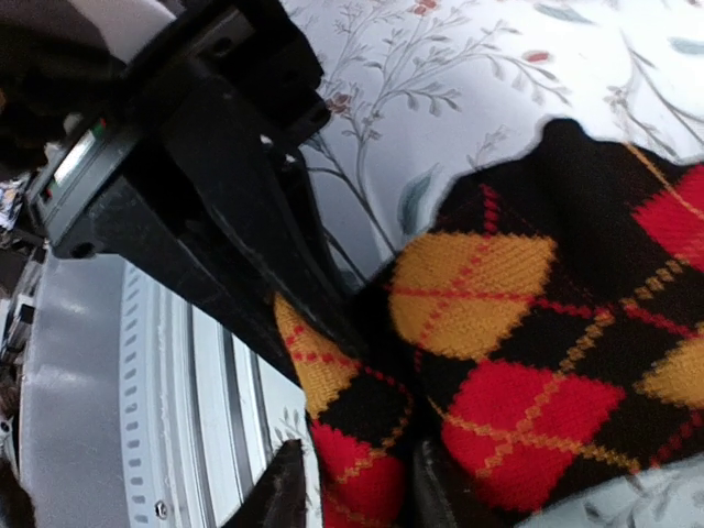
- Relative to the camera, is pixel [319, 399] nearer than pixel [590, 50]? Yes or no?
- Yes
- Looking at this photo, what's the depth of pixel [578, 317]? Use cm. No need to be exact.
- 8 cm
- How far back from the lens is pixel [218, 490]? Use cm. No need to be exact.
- 13 cm
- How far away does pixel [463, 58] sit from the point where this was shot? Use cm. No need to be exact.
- 14 cm
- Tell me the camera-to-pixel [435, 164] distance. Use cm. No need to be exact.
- 13 cm
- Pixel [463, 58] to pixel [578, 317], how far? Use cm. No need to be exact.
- 12 cm
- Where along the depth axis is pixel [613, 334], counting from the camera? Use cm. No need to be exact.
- 7 cm
